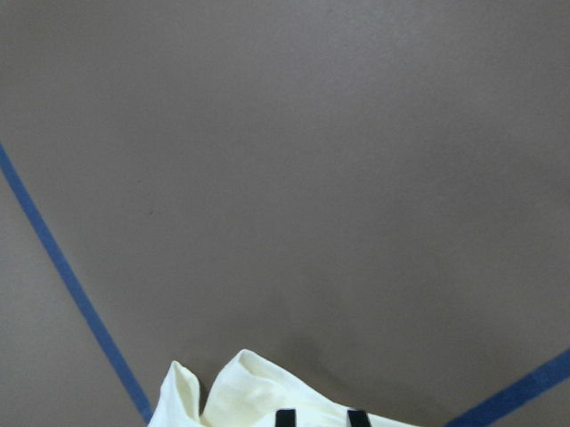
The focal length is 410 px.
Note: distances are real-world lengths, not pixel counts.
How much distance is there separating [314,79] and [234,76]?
0.156 ft

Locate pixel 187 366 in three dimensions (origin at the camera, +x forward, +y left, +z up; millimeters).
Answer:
(236, 57, -89)

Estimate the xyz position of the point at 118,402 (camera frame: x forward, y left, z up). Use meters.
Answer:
(0.251, 0.102, -0.116)

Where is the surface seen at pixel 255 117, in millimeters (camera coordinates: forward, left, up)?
(229, 17, 53)

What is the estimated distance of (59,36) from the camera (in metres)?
0.28

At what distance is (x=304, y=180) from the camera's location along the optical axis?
0.22m

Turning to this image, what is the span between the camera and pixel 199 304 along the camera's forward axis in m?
0.24

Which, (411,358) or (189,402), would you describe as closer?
(411,358)

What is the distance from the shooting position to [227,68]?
0.24 metres

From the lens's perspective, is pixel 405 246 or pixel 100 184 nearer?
pixel 405 246

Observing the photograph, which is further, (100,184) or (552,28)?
(100,184)

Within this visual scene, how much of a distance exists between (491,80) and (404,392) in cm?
15.3

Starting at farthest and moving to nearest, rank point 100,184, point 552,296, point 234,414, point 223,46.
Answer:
1. point 100,184
2. point 223,46
3. point 234,414
4. point 552,296

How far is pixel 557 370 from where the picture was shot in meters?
0.18

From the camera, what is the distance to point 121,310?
0.25m

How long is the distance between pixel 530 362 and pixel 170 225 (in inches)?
7.72

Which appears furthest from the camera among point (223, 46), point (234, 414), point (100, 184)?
point (100, 184)

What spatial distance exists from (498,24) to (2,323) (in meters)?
0.35

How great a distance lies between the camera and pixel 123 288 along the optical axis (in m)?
0.25

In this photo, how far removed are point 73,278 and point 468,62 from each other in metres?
0.26

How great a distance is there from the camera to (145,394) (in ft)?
0.80

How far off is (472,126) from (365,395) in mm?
140

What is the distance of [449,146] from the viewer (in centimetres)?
19.6
